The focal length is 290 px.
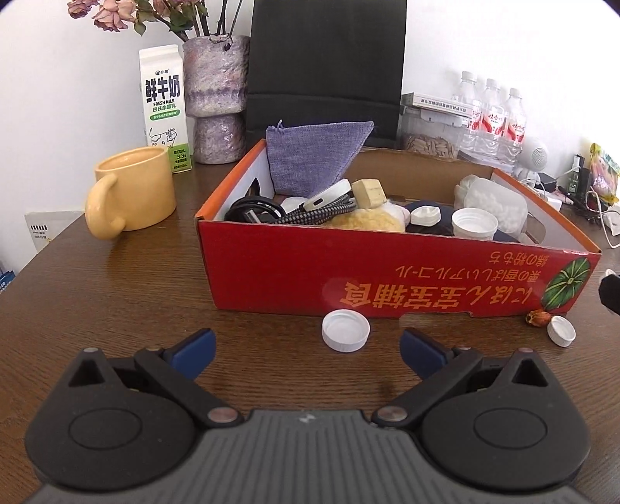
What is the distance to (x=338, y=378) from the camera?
15.5cm

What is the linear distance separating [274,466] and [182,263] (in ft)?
0.75

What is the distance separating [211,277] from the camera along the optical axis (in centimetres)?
17.7

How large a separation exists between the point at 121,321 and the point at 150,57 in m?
0.42

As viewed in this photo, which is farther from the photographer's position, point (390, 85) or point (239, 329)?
point (390, 85)

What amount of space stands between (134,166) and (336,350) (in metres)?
0.26

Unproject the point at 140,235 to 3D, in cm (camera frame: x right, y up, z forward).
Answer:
(-18.4, 2.6, 28.0)

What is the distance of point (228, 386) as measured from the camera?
5.84 inches

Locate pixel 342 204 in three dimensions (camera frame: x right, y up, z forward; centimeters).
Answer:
(2.4, 3.8, 20.1)

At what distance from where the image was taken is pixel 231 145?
1.595ft

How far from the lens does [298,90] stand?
16.42 inches

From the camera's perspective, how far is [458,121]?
1.300 ft

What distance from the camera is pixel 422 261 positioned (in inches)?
6.36

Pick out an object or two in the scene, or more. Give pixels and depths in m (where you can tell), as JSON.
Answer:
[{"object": "red cardboard box", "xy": [388, 279], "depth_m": 0.171}, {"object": "milk carton", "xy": [165, 128], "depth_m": 0.403}, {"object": "small white cap", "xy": [561, 330]}, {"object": "yellow mug", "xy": [132, 190], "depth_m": 0.262}]

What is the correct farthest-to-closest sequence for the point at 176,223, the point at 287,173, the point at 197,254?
1. the point at 287,173
2. the point at 176,223
3. the point at 197,254

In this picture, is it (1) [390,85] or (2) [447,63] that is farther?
(2) [447,63]

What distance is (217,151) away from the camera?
48.0 centimetres
